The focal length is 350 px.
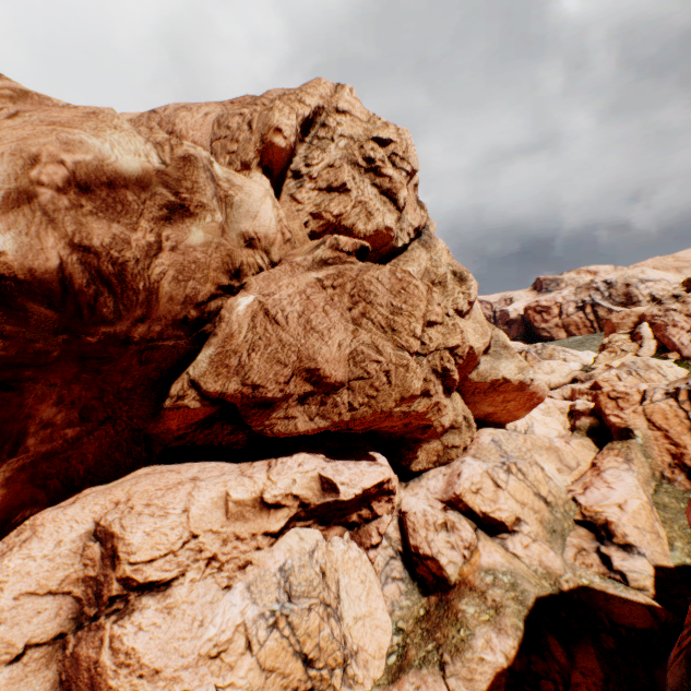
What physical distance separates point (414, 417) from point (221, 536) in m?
11.0

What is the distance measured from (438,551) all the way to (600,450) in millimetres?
17382

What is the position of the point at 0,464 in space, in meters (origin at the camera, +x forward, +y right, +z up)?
(10.47, -10.38, -3.57)

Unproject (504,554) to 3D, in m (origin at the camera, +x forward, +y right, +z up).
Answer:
(17.89, 8.13, -10.63)

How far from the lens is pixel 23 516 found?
39.4ft

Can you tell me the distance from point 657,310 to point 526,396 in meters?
27.9

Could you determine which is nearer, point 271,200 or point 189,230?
point 189,230

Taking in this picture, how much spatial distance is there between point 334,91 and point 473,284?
612 inches

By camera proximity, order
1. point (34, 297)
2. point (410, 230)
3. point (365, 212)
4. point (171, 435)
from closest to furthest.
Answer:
point (34, 297) < point (171, 435) < point (365, 212) < point (410, 230)

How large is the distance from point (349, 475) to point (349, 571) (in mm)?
5003

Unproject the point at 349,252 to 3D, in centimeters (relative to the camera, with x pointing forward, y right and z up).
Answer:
(1854, 23, 494)

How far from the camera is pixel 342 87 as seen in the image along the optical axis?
2316 centimetres

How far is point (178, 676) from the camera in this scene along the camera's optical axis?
10898 millimetres

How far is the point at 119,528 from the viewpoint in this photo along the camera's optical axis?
11783 mm

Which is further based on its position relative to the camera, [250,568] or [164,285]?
[250,568]

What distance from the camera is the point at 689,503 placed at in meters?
11.7

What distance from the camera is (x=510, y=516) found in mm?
18672

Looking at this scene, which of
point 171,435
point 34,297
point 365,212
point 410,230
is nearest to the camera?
point 34,297

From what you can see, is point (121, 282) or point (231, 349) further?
point (231, 349)

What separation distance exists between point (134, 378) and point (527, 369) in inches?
861

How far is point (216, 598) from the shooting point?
1291 centimetres

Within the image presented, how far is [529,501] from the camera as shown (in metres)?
19.9

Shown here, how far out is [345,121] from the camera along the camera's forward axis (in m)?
21.8
